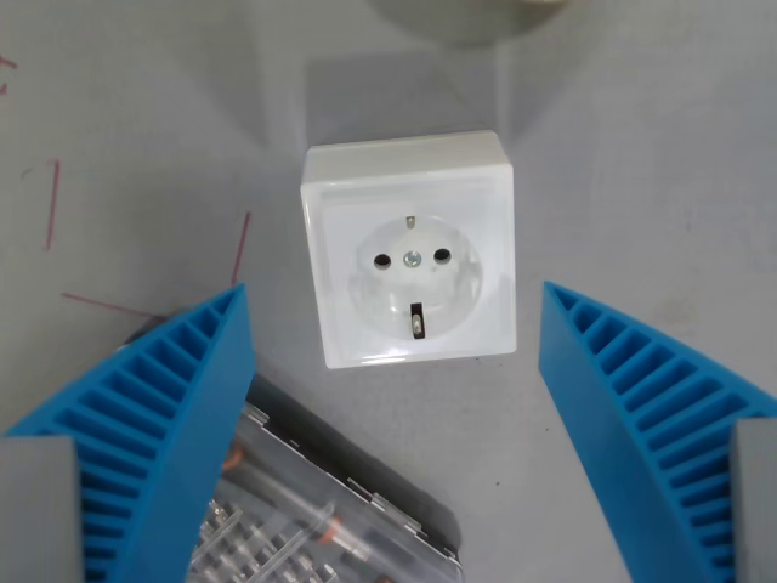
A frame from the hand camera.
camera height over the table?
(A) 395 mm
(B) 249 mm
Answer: B
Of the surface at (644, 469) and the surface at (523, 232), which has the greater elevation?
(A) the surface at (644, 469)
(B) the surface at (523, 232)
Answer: A
